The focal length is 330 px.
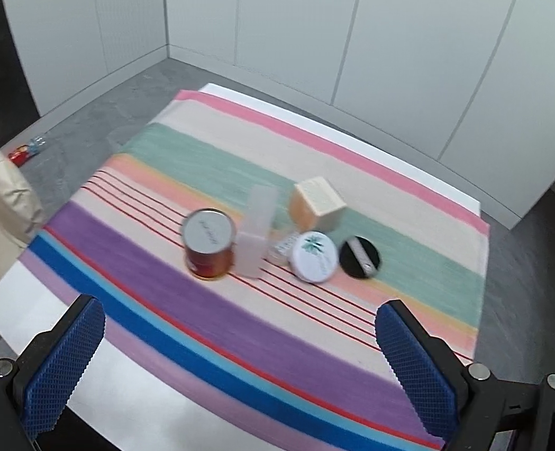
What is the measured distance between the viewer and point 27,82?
840 millimetres

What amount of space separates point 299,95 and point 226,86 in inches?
13.02

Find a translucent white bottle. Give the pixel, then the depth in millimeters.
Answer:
[256, 238], 298 millimeters

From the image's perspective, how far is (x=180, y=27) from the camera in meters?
1.265

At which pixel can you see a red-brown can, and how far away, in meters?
[209, 243], 0.308 meters

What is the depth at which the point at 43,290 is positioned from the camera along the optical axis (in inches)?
11.83

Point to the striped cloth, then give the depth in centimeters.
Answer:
(184,291), 33.5 centimeters

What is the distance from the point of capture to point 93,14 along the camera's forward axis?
0.920 metres

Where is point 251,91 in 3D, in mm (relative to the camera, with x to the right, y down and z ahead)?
(-105, -578, 1322)

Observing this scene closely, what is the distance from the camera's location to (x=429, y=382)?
0.074 m

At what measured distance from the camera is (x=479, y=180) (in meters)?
1.049

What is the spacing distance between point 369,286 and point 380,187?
163 mm

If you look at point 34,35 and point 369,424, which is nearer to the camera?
point 369,424

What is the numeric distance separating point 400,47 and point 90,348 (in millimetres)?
1106

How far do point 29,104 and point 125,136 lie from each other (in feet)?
1.396

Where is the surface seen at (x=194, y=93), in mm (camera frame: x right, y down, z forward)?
(-145, -237, 539)

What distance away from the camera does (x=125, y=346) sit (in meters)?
0.290

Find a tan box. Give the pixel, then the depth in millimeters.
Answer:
[319, 205], 363 millimeters

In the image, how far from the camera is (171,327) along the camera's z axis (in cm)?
31.1

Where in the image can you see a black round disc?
(361, 258)

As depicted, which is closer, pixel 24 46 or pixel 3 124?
pixel 24 46

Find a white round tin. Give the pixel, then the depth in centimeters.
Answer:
[314,256], 35.4 centimeters
